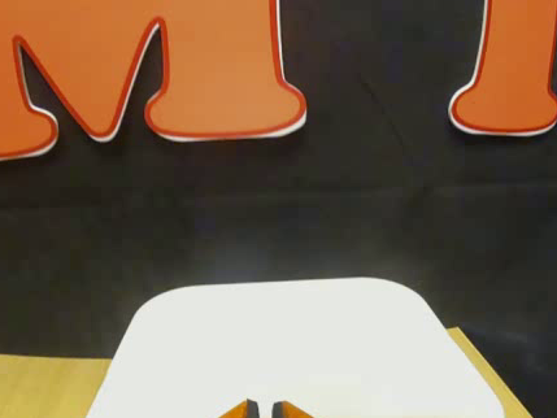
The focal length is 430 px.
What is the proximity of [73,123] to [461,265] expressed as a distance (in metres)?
0.512

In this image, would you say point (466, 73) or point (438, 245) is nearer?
point (466, 73)

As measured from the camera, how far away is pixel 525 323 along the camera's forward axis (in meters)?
0.597

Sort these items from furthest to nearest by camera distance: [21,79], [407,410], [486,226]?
[486,226] → [21,79] → [407,410]

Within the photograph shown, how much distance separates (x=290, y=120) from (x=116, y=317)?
1.189ft

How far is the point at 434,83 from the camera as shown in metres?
0.397

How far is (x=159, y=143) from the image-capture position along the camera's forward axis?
0.392 meters

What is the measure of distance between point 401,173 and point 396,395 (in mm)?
315

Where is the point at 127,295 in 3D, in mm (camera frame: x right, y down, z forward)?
(-188, 122, 487)

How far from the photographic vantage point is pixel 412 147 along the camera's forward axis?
1.415 feet

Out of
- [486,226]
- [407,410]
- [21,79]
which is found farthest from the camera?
[486,226]

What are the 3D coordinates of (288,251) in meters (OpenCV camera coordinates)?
(0.012, 0.055, 0.479)

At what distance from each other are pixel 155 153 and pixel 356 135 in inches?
8.04

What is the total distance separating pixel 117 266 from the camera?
0.463 m

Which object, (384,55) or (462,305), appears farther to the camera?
(462,305)

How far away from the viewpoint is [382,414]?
0.540ft

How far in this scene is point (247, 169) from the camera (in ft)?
1.380

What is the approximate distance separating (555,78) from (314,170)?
1.084ft

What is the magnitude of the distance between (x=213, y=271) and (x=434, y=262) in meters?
0.286

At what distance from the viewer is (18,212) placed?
40.9 centimetres

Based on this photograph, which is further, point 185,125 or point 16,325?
point 16,325

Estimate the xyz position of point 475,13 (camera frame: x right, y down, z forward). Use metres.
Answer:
(0.210, -0.236, 0.361)

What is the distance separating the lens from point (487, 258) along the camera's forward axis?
52.5cm
